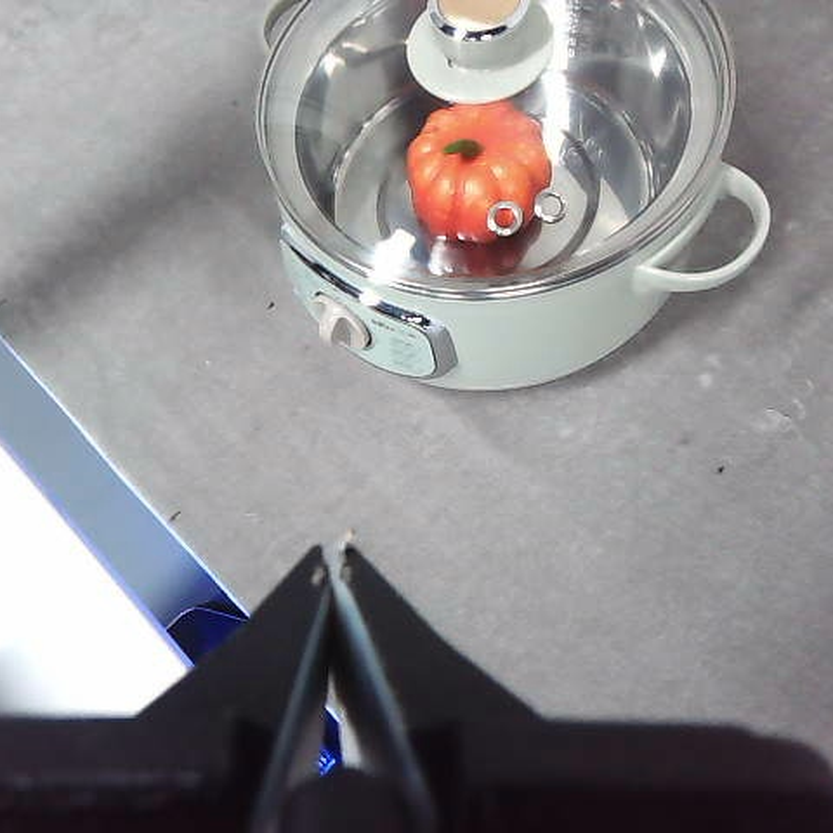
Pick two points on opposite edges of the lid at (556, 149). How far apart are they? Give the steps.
Real size: about 22.9 cm
Edges: (262, 149), (719, 149)
Size in pixels = 719 - 262 = 457 px
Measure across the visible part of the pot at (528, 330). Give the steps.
Real size: about 23.9 cm
Edges: (276, 196), (766, 196)
Size in pixels = 766 - 276 = 490 px
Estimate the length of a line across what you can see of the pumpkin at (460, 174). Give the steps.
Real size: about 7.9 cm
Edges: (408, 179), (550, 168)
Size in pixels = sqrt((550 - 408)^2 + (179 - 168)^2) = 142 px
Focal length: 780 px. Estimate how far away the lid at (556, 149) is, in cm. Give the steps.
Distance = focal length * real size / size in pixels = 780 * 22.9 / 457 = 39.1 cm
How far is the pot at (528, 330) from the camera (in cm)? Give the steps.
Distance = focal length * real size / size in pixels = 780 * 23.9 / 490 = 38.0 cm
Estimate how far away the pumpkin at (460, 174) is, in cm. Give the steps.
Distance = focal length * real size / size in pixels = 780 * 7.9 / 142 = 43.4 cm
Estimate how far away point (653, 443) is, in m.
0.461
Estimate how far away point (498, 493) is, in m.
0.468
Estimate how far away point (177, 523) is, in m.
0.496
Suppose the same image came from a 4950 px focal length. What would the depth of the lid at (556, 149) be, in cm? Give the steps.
Distance = focal length * real size / size in pixels = 4950 * 22.9 / 457 = 248.0 cm
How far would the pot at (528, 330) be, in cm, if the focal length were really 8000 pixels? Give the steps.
Distance = focal length * real size / size in pixels = 8000 * 23.9 / 490 = 390.2 cm
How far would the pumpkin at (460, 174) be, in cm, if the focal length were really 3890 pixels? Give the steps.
Distance = focal length * real size / size in pixels = 3890 * 7.9 / 142 = 216.4 cm
